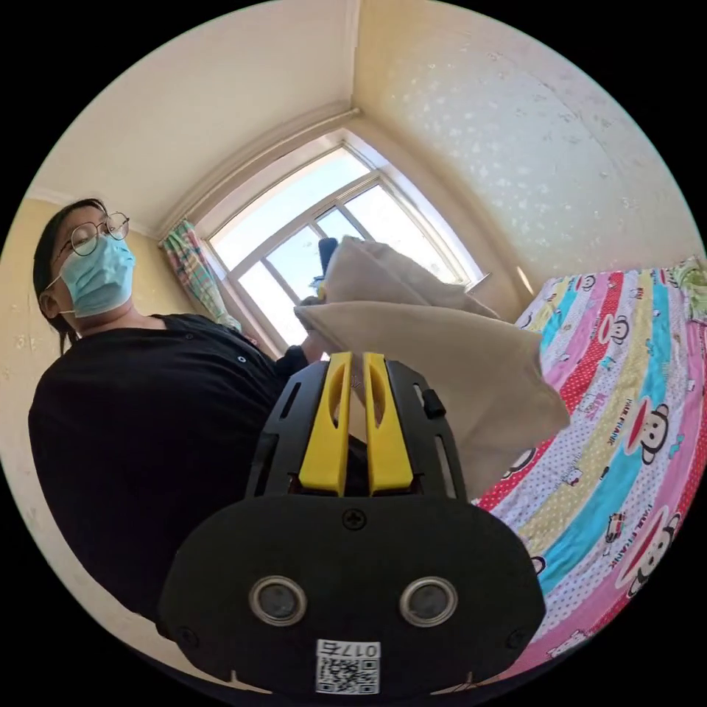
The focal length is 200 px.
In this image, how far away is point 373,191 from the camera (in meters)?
1.62

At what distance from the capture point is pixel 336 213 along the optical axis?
1636 millimetres

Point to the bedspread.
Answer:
(618,456)

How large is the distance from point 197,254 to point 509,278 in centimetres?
283.5

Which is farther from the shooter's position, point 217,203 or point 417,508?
point 217,203

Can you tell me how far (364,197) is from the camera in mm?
1634

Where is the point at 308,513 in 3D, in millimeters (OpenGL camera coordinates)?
(-12, -40, -45)

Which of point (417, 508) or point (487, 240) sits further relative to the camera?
point (487, 240)

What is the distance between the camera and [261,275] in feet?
5.66

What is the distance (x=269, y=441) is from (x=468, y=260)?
6.704 ft

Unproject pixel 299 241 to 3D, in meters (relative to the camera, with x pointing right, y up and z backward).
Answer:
(-0.487, 1.111, -1.683)

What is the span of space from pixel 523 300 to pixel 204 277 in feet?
9.38

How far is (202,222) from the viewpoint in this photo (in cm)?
145.5

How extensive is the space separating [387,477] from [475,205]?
212.7 centimetres

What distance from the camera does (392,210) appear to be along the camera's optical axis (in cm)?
165.5

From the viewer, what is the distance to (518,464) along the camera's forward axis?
0.48 metres

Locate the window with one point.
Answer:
(324,228)

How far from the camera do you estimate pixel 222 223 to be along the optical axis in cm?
165.8

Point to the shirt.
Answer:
(442, 347)
